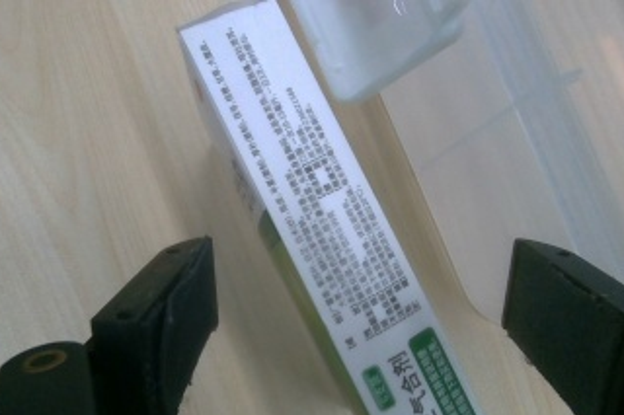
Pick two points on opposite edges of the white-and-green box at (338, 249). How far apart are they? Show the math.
Real size ≈ 2.6 cm
Edge pixels: (298, 270), (388, 224)
Size in the image = √((388 - 298)² + (270 - 224)²) = 101 px
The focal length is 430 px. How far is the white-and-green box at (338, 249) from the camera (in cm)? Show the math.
Distance = focal length × real size / size in the image = 430 × 2.6 / 101 = 11.1 cm
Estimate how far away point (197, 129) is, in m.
0.201
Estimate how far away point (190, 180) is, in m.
0.198
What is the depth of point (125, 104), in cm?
19.6
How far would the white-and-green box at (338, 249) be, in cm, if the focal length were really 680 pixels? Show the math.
Distance = focal length × real size / size in the image = 680 × 2.6 / 101 = 17.5 cm
